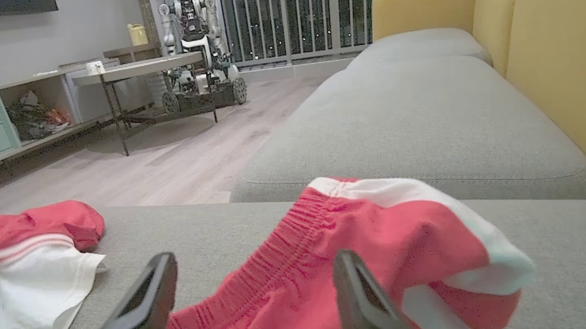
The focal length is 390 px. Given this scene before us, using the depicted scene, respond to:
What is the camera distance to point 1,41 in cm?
240.0

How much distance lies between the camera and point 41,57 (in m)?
2.67

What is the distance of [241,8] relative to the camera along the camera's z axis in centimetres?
434.0

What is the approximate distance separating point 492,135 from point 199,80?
2.85m

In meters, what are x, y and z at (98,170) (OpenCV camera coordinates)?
(-1.076, 0.027, 2.074)

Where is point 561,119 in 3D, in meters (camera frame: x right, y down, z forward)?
(0.511, -0.082, 0.816)

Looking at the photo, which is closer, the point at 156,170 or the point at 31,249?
the point at 31,249

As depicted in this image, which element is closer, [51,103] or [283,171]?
[283,171]

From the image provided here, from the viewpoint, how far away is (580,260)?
0.29 meters

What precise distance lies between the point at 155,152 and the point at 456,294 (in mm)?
2258

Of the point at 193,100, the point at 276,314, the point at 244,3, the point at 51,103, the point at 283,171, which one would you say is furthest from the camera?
the point at 244,3

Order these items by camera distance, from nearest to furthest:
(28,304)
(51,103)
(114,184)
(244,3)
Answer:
(28,304), (114,184), (51,103), (244,3)

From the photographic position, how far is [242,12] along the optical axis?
434.5 cm

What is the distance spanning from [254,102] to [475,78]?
7.641ft

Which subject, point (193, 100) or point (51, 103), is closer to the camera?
point (51, 103)

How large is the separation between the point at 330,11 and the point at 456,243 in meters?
4.21

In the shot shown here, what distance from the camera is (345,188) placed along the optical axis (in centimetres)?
19.4

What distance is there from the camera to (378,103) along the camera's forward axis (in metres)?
0.92

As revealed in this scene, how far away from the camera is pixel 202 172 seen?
1.81 metres

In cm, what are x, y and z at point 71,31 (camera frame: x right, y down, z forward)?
(-167.7, -101.5, 295.6)

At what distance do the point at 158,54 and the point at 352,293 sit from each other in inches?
145.03

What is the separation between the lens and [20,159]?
255.3cm

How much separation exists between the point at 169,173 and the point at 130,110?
1821mm
